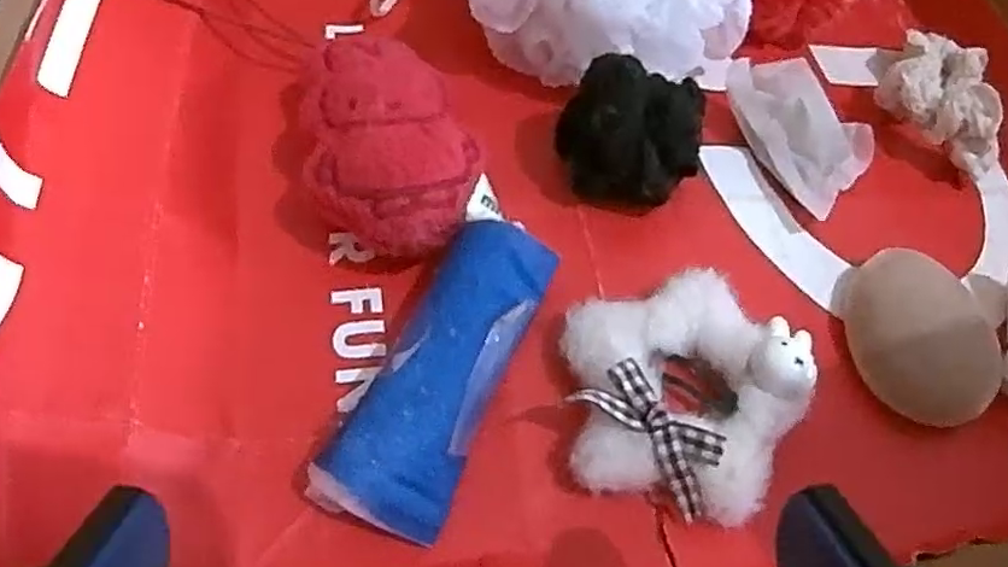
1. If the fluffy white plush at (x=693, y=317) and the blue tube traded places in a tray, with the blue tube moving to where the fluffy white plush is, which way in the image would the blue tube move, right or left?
right
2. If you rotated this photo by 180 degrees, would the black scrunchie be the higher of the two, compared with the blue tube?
no
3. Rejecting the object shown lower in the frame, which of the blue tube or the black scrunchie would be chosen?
the black scrunchie
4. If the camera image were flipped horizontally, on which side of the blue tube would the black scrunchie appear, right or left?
left
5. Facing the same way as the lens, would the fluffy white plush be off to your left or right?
right
